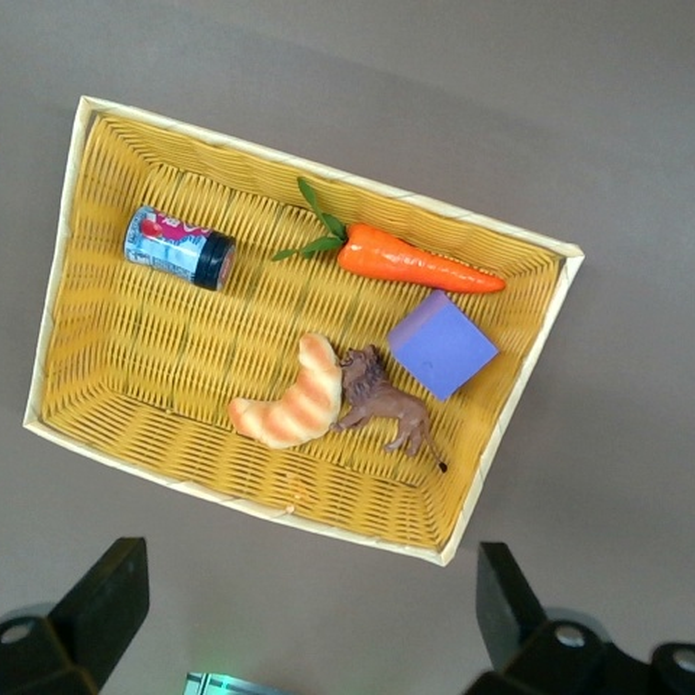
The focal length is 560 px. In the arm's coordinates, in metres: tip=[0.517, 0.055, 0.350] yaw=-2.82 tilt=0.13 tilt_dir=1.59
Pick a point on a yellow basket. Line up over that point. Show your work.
Yellow basket: pixel (177, 362)
Going straight down, the gripper lands at: (354, 323)
Offset right in the image ≈ -0.163 m
Offset up in the image ≈ -0.035 m
Image right, in the arm's axes = (cos(yaw), sin(yaw)) = (cos(-2.82), sin(-2.82)) = (-0.949, -0.316)
Image up, in the arm's axes = (-sin(yaw), cos(yaw)) = (0.316, -0.949)
Move = offset right × image right + offset up × image up = -0.163 × (-0.949, -0.316) + (-0.035) × (0.316, -0.949) = (0.144, 0.085) m
Target = tip + move = (0.517, 0.055) + (0.144, 0.085) = (0.661, 0.140) m
Distance to move = √(0.144² + 0.085²) = 0.167 m
Already lined up (within 0.02 m)? 0.167 ≥ 0.02, so no
